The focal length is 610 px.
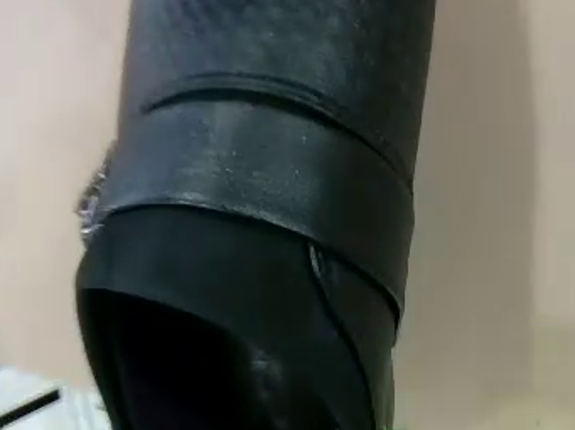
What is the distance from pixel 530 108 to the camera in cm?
19.7

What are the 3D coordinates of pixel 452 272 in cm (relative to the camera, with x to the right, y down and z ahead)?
(6.2, 2.1, 22.2)

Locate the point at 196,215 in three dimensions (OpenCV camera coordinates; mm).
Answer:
(-16, 0, 104)

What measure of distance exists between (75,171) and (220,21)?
0.796ft

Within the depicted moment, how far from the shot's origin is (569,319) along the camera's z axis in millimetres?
199

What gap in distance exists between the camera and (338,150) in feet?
0.368

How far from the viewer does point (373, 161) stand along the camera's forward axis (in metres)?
0.118

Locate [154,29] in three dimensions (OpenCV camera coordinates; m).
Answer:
(-0.029, -0.040, 0.125)

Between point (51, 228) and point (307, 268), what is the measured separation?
29.1cm

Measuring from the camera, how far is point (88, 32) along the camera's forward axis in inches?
12.21

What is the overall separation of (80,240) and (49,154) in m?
0.055

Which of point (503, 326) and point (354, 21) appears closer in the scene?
point (354, 21)

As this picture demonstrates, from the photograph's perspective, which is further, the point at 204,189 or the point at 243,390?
the point at 243,390

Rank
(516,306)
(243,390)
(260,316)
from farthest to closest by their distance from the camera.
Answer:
(516,306) > (243,390) > (260,316)

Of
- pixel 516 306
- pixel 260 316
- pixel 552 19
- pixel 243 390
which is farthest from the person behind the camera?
pixel 516 306

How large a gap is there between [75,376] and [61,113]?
16.6cm

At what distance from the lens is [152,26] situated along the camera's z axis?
0.413 feet

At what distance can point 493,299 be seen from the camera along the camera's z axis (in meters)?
0.215

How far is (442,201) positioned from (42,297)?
272mm

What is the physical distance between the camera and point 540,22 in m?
0.190

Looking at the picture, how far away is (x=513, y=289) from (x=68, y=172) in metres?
0.249

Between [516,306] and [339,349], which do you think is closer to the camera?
[339,349]

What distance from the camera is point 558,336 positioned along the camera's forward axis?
202mm
